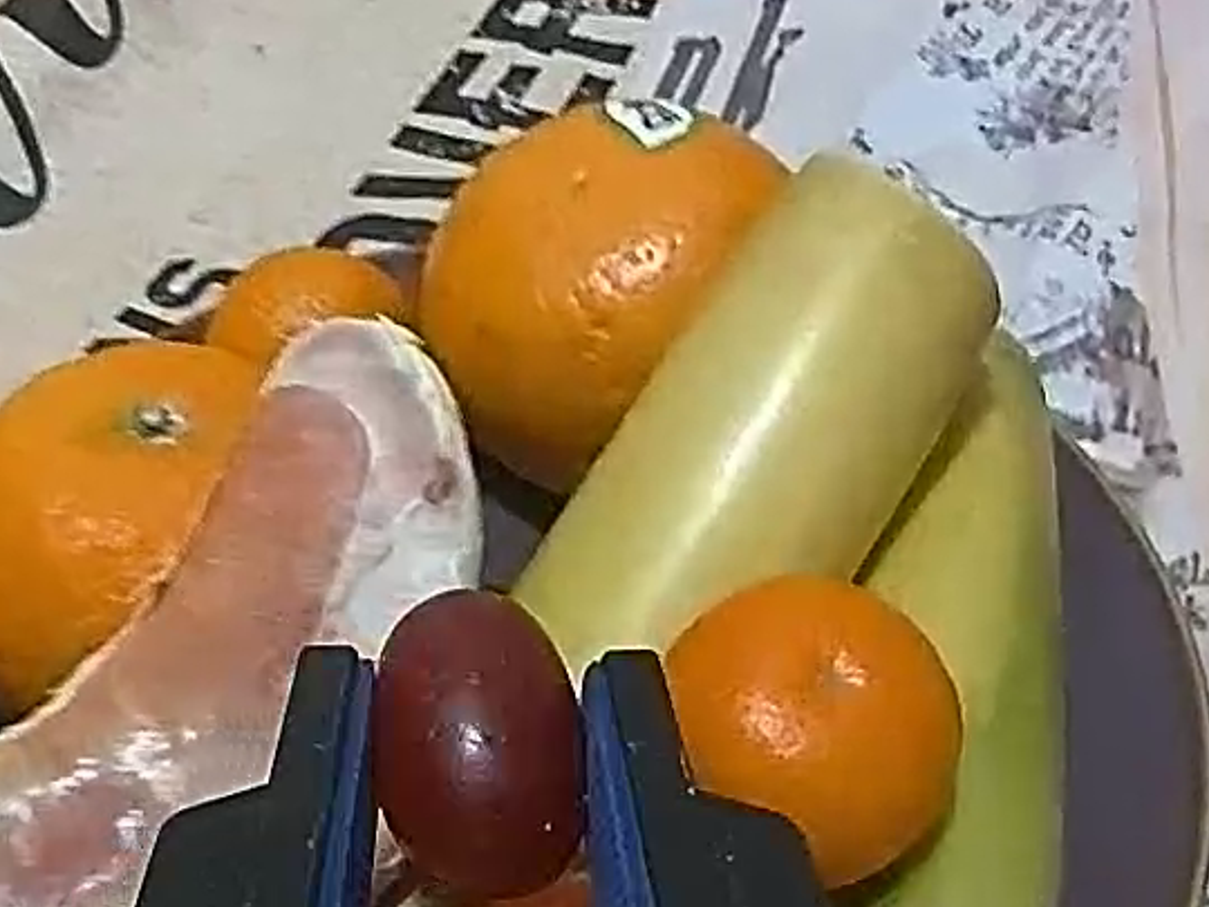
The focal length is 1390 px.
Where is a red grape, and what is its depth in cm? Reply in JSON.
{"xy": [471, 722], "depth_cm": 11.3}
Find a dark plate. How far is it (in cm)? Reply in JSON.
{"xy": [1129, 672], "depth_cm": 18.0}
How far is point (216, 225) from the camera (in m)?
0.30
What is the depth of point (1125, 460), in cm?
21.9
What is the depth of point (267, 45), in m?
0.34
